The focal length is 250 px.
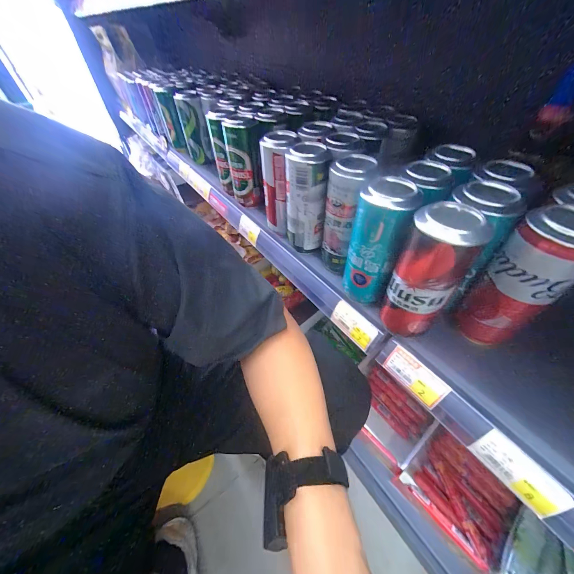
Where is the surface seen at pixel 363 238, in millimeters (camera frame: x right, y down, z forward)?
(88, -56, 290)

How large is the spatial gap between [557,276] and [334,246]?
0.755 feet

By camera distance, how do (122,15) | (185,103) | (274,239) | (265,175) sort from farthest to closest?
1. (122,15)
2. (185,103)
3. (274,239)
4. (265,175)

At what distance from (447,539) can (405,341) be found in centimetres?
45.9

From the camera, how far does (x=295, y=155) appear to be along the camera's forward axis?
0.34 m

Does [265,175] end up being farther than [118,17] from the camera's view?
No

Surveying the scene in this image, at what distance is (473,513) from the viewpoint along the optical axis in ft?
1.59

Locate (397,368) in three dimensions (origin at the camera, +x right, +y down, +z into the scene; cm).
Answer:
(14.4, 10.7, 33.0)

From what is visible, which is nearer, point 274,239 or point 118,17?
point 274,239

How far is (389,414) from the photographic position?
0.62 m

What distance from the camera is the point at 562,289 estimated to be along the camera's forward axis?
230mm

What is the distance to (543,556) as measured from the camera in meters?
0.41

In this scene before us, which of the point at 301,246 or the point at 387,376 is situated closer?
the point at 301,246

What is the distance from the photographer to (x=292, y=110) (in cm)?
48.3

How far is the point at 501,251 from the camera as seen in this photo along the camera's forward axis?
255 mm

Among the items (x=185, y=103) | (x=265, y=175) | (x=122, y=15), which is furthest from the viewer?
(x=122, y=15)

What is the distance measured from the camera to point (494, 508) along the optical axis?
19.45 inches

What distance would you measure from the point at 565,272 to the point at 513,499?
0.54 m

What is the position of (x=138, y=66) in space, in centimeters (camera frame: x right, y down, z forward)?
(-57.8, -85.5, 98.4)

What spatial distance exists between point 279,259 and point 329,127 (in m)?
0.23

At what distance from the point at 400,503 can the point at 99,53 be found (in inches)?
69.21

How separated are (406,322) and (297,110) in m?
0.43

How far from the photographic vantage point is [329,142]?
0.36 m
